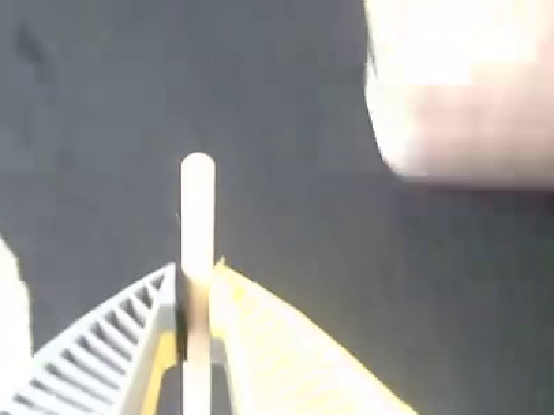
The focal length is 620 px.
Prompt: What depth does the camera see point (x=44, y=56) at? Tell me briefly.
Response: The camera sees point (x=44, y=56) at a depth of 0.334 m.

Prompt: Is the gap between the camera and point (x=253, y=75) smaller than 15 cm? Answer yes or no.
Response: No.

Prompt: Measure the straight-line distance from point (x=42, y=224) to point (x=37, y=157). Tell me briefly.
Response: The 3D distance between point (x=42, y=224) and point (x=37, y=157) comes to 0.037 m.

